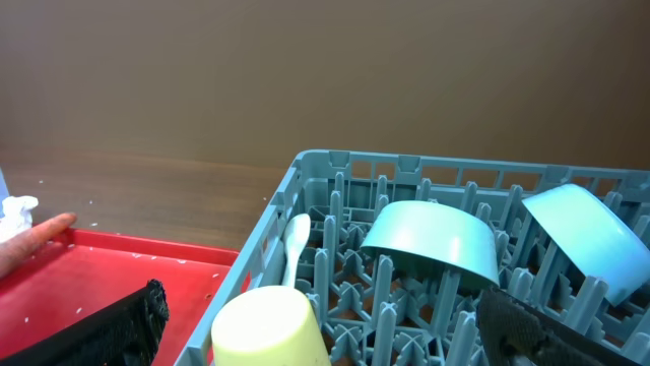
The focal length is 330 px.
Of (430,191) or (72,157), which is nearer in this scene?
(430,191)

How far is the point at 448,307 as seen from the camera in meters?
0.270

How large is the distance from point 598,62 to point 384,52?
325mm

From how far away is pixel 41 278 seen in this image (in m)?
0.361

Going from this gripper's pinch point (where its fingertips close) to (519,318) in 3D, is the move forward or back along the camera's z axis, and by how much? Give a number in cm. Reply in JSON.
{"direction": "back", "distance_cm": 1.9}

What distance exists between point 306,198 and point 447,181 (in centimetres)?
19.6

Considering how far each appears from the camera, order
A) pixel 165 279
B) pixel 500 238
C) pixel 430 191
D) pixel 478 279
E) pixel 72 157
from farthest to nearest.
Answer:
pixel 72 157 > pixel 430 191 > pixel 165 279 > pixel 500 238 > pixel 478 279

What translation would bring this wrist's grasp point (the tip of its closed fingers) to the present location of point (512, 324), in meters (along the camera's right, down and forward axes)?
(0.046, 0.000, -0.016)

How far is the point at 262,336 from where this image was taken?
16.7 cm

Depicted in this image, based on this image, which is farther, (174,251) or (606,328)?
(174,251)

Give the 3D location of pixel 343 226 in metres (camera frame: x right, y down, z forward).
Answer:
(0.029, 0.058, 0.433)

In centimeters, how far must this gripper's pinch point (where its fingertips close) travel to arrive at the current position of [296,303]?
10.0

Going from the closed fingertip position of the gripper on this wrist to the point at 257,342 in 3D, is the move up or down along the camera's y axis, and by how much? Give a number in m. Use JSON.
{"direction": "down", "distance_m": 0.045}

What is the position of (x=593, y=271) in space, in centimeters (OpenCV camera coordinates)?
(21.2, 7.0, 25.4)

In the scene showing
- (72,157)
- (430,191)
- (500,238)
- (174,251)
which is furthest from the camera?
(72,157)

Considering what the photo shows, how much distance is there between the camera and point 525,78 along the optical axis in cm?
52.6

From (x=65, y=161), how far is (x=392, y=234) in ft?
2.366

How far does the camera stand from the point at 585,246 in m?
0.261

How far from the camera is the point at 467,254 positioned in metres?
0.241

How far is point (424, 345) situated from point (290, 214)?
0.185 m

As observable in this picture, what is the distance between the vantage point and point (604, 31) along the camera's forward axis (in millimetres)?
482

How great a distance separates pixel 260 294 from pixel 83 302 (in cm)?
24.9

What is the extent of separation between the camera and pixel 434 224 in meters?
0.254

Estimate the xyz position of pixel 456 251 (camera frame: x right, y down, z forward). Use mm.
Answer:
(98, 51, 241)

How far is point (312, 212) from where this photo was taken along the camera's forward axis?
464mm

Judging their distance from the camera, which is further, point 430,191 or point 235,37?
point 235,37

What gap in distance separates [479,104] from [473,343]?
443 mm
